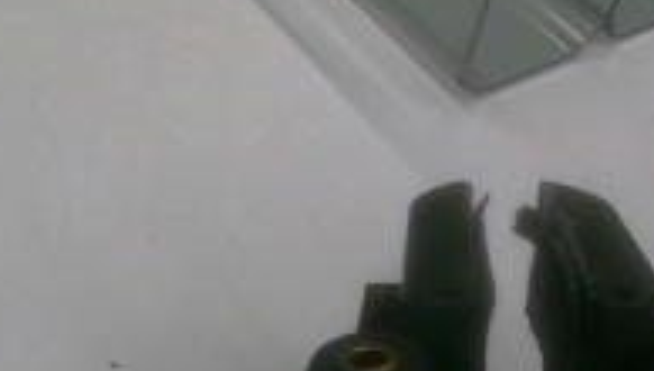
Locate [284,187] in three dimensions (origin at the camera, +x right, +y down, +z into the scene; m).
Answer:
(-0.009, 0.001, 0.167)

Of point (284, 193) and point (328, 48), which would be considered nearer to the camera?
point (284, 193)

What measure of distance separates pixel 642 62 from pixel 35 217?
0.17m

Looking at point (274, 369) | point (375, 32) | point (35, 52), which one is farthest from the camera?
point (375, 32)

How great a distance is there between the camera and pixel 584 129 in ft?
0.63

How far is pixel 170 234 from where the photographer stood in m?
0.16

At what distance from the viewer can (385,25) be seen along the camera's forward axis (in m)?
0.21

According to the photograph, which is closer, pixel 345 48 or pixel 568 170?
pixel 568 170

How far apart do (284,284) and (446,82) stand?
0.260ft

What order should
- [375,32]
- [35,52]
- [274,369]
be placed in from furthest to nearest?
[375,32] → [35,52] → [274,369]

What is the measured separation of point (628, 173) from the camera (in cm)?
18.2

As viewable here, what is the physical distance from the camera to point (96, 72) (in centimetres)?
18.5

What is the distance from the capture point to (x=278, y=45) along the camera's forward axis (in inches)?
7.86

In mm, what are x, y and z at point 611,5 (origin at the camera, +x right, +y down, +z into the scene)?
(81, -52, 201)

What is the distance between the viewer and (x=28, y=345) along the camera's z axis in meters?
0.14

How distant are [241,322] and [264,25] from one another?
92 millimetres

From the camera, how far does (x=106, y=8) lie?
0.20m

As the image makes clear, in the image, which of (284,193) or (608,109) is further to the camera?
(608,109)

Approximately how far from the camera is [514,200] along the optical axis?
172mm

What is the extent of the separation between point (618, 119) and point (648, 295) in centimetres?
13.5

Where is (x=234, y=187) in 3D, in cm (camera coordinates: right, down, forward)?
(-1.9, 0.1, 16.6)

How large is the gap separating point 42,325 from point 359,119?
0.278ft
